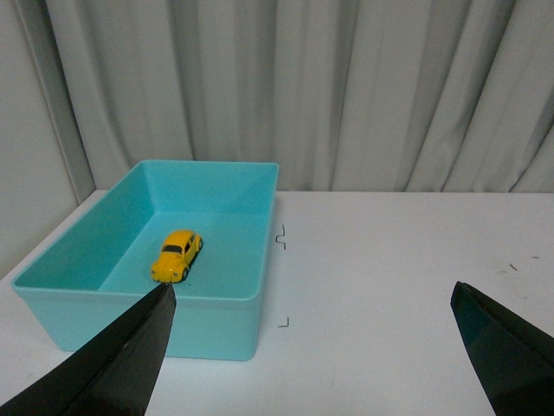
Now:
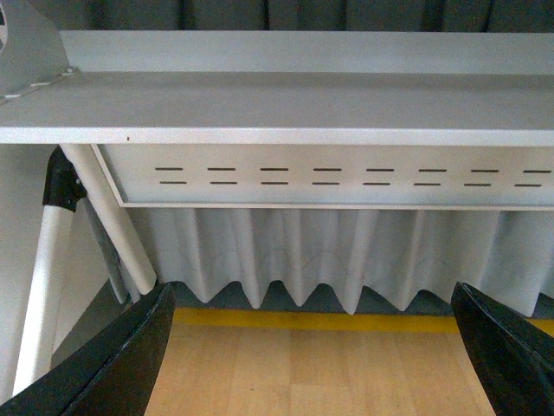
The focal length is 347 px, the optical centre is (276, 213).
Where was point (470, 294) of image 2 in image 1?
on the gripper
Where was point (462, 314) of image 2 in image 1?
on the gripper
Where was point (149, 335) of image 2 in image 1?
on the gripper
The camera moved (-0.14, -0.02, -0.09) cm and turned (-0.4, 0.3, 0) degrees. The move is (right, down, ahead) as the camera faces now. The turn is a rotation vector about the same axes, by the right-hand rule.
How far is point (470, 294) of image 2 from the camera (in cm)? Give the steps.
In image 1: it moves with the camera, so can't triangulate
Depth by eye ≈ 9.1 cm
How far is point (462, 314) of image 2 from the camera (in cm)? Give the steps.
In image 1: it moves with the camera, so can't triangulate
Depth by eye ≈ 9.3 cm
